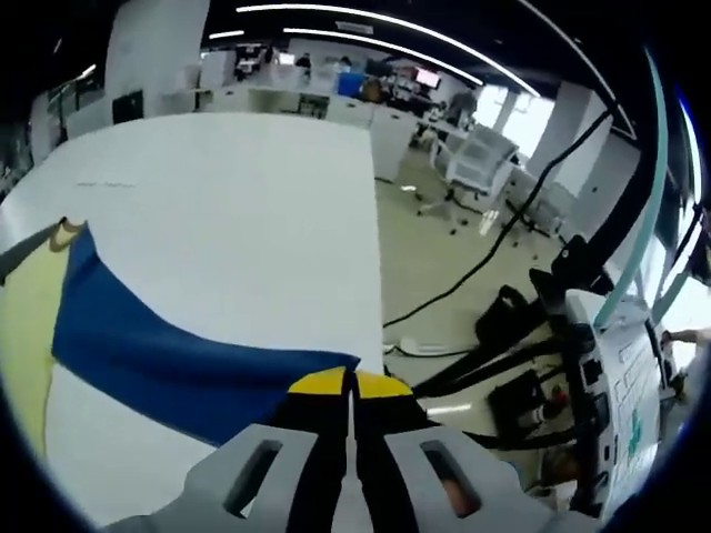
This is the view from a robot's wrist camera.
depth of the point at x=167, y=360 Approx. 0.13 m
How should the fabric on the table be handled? Grip it gently by an edge.
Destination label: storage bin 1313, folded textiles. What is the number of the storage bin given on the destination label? Bin 1313
The surface at x=252, y=106 is less than 0.8 m from camera, true? No
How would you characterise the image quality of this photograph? The image is somewhat soft, with strong wide-angle distortion and dark corners.
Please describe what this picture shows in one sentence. A gripper with yellow tips is at the edge of a piece of blue and pale yellow fabric on a white table, with an office containing desks and chairs in the background.
